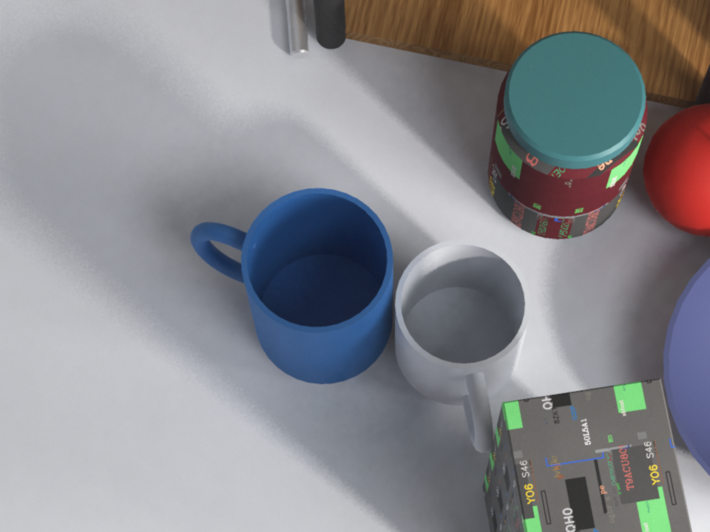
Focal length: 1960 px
Question: What's the z-distance of the mug at column 312, row 281 from the camera, in mm? Just the number.
Answer: 1110

Question: What's the z-distance of the jar at column 566, row 134 from the camera, in mm? Just the number.
Answer: 1005

Question: What's the z-distance of pixel column 148, row 19 from the camera, in mm? Just the number.
Answer: 1166

Question: What's the z-distance of pixel column 437, row 302 from the camera, in mm? Just the number.
Answer: 1106

